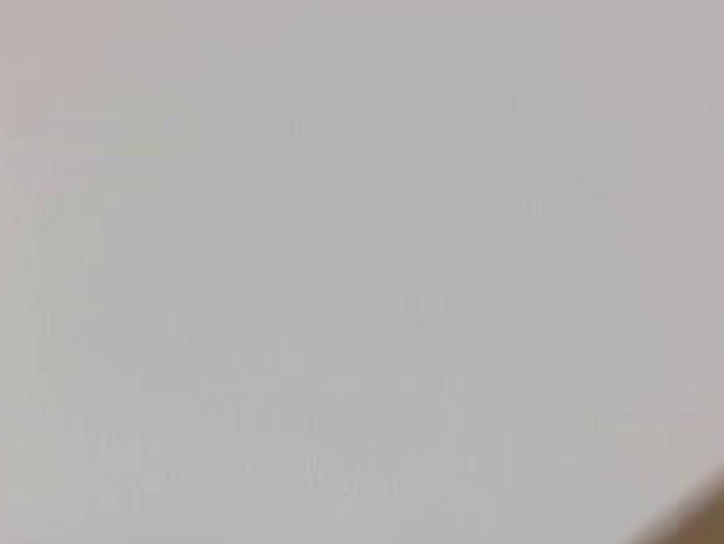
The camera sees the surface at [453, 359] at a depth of 755 mm.
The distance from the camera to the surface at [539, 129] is 733 mm.
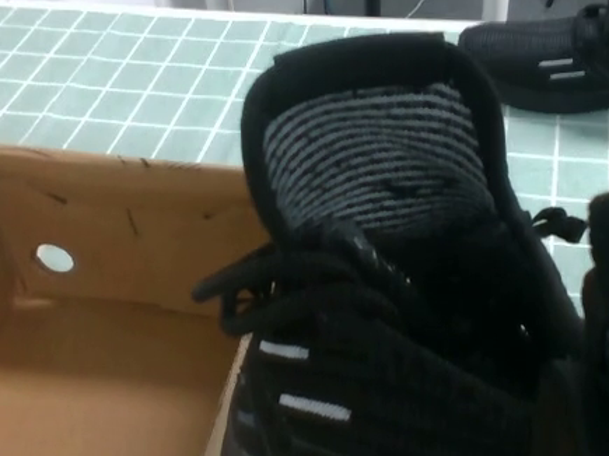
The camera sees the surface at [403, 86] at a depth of 186 mm.
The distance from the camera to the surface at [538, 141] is 615 mm.
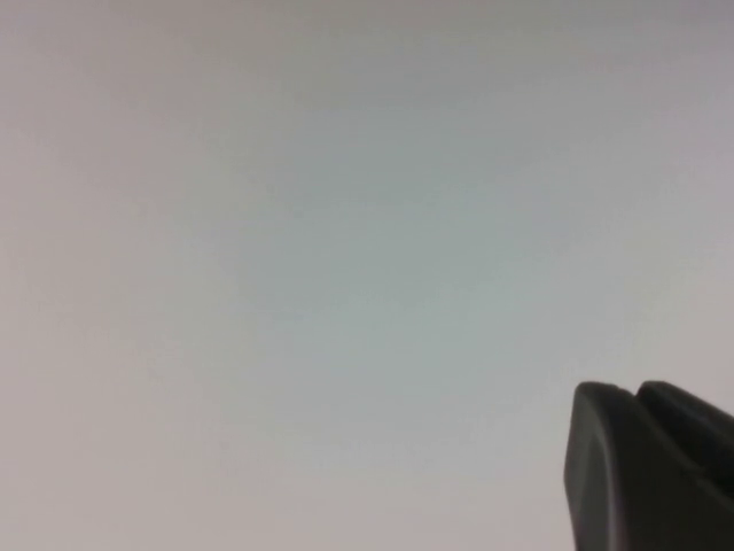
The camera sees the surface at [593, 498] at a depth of 100 mm.
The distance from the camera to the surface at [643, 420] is 95 mm.
